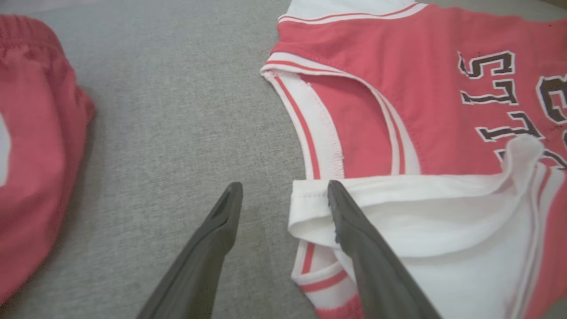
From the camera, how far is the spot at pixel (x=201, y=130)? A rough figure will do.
13 cm

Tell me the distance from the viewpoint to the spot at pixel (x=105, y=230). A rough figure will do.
10 cm

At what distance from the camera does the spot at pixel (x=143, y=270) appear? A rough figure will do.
10 cm

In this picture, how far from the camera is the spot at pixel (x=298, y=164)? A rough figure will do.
13 cm

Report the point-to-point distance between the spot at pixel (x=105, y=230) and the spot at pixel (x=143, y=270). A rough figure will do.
3 cm

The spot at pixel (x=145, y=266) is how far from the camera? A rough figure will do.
10 cm

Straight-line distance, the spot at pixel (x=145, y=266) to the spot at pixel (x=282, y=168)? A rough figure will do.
8 cm

